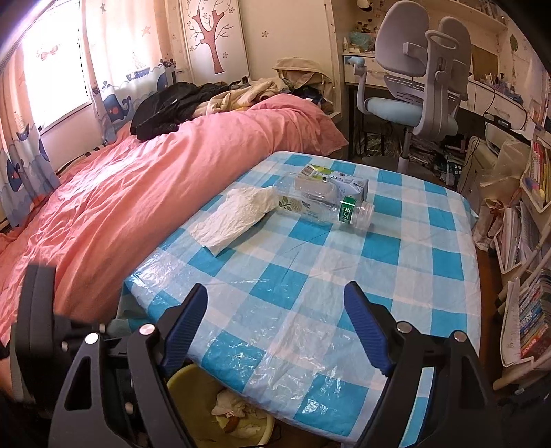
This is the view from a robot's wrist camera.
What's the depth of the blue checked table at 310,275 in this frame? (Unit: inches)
The depth is 10.4 in.
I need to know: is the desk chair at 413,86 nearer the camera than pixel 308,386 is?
Nope
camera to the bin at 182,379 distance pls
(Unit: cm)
31.6 cm from the camera.
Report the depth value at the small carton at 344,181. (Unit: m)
Estimated at 0.339 m.
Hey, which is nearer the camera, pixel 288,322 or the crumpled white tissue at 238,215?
Pixel 288,322 is closest.
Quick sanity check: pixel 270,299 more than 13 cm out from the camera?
Yep
